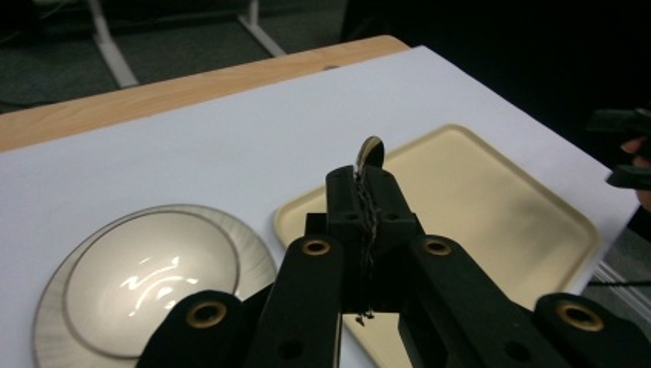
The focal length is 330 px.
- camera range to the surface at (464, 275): 6 cm
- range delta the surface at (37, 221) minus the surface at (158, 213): 4 cm
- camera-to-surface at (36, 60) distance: 139 cm
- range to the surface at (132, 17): 175 cm
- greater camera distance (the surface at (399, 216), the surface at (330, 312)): the surface at (399, 216)
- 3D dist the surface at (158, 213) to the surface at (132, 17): 195 cm
